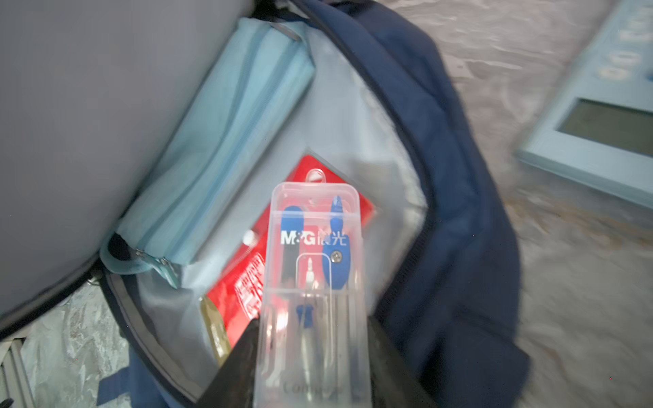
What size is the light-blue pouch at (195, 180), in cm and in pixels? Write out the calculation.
Real size ≈ 24.3 cm
Edge pixels: (140, 272), (292, 22)
Size in pixels = √((292 - 140)² + (272 - 22)²) = 293 px
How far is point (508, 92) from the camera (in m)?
0.163
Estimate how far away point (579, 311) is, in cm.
11.5
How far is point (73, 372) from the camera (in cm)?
32.9
